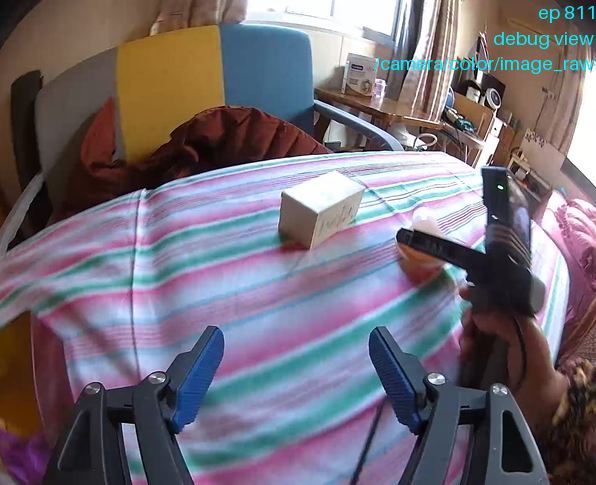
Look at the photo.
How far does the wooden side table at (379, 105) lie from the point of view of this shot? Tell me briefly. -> It's 96.8cm away.
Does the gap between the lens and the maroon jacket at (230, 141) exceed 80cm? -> No.
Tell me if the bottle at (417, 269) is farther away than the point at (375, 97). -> No.
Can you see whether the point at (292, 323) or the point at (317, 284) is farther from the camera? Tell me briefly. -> The more distant is the point at (317, 284).
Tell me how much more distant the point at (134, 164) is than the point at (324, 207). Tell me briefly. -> My estimate is 24.4cm.
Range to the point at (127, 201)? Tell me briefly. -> 31.0cm from the camera.
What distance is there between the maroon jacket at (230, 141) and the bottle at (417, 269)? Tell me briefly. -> Around 46.8cm.
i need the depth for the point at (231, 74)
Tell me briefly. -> Depth: 69.8cm.
